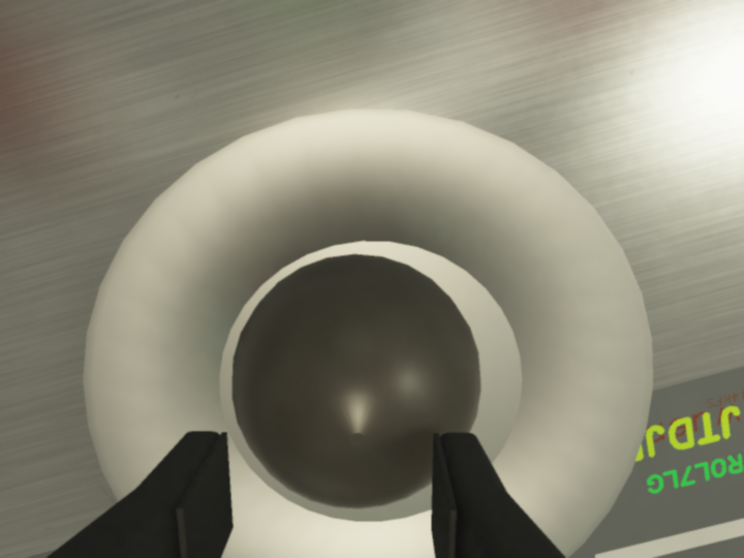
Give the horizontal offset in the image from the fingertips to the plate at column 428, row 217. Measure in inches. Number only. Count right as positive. 1.0
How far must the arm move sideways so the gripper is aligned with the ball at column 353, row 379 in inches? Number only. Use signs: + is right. 0.2
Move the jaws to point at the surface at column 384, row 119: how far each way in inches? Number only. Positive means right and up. (0.5, 3.1)
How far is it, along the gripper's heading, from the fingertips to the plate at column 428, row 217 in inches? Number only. 2.5
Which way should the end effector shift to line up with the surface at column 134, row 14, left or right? left
